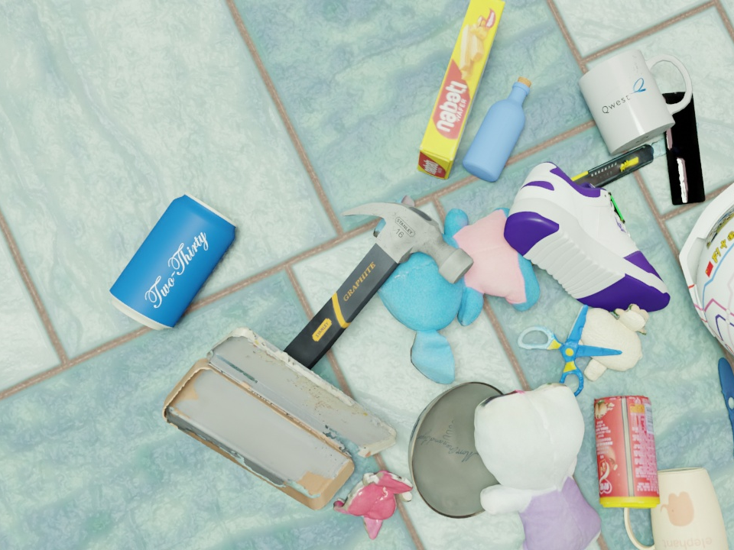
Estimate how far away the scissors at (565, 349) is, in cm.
83.3
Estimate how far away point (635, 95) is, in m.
0.802
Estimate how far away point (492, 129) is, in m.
0.830
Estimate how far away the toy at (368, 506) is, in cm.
80.4
